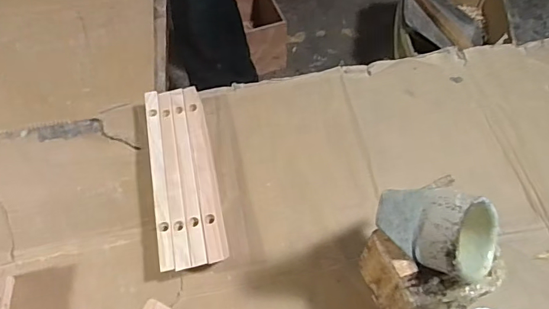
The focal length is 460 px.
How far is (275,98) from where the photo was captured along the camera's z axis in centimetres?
77.2

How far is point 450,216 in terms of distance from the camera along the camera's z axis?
0.43m

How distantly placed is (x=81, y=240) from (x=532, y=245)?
619 mm

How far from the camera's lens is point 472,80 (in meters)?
0.78

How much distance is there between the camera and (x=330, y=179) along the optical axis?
2.276ft

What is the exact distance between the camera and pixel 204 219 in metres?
0.61

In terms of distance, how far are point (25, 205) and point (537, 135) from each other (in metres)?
0.78

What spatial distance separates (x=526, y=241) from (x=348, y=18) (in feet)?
5.08

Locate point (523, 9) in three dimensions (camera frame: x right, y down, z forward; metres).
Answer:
(1.117, -0.649, 2.067)

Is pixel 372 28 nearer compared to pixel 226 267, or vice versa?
pixel 226 267

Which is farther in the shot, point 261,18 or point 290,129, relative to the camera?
point 261,18

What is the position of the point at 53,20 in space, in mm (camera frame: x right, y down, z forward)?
(-484, -294, 1009)

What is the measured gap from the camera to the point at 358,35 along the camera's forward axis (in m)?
1.98

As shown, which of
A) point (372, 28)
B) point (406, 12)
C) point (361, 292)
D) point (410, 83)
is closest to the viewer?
point (361, 292)

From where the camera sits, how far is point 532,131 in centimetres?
72.9

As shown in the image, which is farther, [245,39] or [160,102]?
[245,39]

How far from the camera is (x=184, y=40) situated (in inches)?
46.00

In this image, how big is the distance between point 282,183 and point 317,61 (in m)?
1.29

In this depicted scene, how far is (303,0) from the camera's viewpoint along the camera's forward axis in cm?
208.2

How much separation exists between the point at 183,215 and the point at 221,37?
784mm

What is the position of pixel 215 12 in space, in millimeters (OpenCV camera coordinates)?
(-154, -373, 1208)

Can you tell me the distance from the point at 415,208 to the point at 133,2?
832 mm

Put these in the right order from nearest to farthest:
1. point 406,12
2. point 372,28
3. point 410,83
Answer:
point 410,83 < point 406,12 < point 372,28
